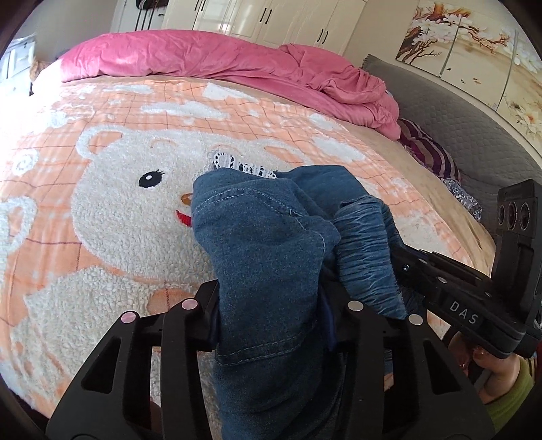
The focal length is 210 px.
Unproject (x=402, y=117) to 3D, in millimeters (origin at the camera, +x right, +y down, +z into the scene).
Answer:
(1023, -764, 1245)

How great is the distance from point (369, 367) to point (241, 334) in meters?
0.050

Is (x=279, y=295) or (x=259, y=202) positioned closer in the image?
(x=279, y=295)

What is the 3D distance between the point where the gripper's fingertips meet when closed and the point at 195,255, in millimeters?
63

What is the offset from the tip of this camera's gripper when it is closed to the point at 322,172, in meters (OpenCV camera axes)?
(0.056, -0.082, 0.086)

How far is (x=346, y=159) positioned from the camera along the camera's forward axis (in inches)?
16.48

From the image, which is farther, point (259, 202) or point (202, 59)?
point (202, 59)

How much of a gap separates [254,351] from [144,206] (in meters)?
0.160

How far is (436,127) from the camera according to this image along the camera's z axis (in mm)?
1013

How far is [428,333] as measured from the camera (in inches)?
2.06

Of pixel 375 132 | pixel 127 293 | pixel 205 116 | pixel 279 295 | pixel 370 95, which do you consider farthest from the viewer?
pixel 375 132

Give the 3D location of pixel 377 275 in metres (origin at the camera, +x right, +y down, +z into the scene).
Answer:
(0.060, 0.033, 0.103)

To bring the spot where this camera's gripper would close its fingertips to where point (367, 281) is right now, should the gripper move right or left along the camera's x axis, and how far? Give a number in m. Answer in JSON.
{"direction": "right", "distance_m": 0.054}

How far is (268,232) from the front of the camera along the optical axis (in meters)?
0.106

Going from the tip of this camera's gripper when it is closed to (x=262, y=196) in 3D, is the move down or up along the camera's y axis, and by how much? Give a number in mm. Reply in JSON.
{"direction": "up", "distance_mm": 47}

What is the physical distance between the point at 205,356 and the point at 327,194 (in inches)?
6.66

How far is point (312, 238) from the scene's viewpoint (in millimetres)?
103

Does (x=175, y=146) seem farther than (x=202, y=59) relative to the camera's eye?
No

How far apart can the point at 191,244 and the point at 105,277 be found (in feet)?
0.251

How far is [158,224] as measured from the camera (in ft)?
0.528

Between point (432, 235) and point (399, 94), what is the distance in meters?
1.621

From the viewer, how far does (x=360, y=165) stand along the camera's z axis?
1.392 feet

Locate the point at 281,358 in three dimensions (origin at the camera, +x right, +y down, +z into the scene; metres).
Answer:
(0.005, 0.062, 0.075)

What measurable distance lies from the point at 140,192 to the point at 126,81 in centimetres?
53.4

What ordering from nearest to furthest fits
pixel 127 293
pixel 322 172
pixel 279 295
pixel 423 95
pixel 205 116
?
pixel 279 295 → pixel 127 293 → pixel 322 172 → pixel 205 116 → pixel 423 95

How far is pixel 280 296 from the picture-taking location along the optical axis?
84mm

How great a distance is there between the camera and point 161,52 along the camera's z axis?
0.490 meters
